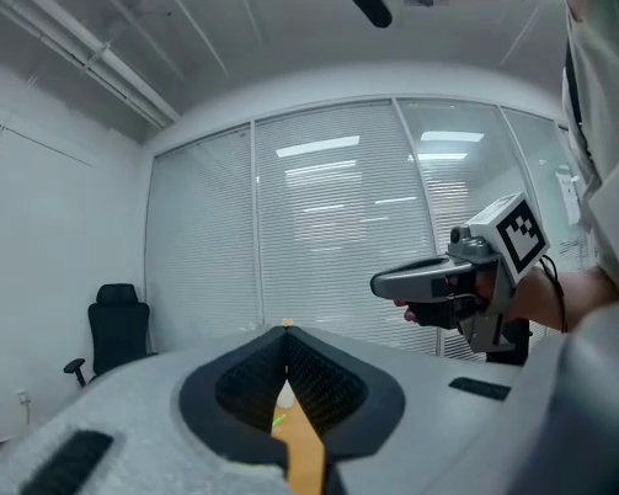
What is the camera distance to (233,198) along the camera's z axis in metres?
1.207

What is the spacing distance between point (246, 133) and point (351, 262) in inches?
48.28

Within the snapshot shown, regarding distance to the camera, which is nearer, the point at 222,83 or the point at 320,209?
the point at 320,209

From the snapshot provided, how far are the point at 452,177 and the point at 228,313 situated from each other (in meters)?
1.762

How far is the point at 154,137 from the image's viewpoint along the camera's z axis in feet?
4.481

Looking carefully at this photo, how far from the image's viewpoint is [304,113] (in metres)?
1.209

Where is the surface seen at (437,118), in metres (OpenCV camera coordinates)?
(0.998, -0.940, 1.103)

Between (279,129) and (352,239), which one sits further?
(279,129)

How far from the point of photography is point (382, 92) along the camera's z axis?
1163mm

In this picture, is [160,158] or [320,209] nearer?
[320,209]

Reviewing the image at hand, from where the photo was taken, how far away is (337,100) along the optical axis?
117.2cm

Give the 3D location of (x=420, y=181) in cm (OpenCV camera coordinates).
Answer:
(72.1, -41.1, 108.7)

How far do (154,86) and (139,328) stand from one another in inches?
101.92

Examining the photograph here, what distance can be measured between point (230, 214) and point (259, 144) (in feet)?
1.867

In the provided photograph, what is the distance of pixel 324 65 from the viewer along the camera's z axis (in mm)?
1236

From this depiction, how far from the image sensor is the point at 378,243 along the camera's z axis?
109.4 cm

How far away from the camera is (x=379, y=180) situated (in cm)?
111.8

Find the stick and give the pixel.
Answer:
(277, 420)
